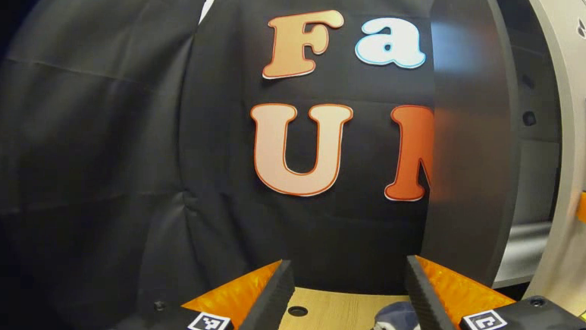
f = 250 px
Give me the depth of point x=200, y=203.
Approximately 83.7cm.
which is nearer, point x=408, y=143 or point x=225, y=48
Looks like point x=408, y=143.
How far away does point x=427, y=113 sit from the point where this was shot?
The camera is 60.3cm from point x=427, y=113.
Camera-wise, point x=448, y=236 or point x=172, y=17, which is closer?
Point x=448, y=236 is closer.
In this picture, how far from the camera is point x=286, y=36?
Looks like 75.0cm.
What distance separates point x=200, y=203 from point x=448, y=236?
Estimated: 78.2cm.
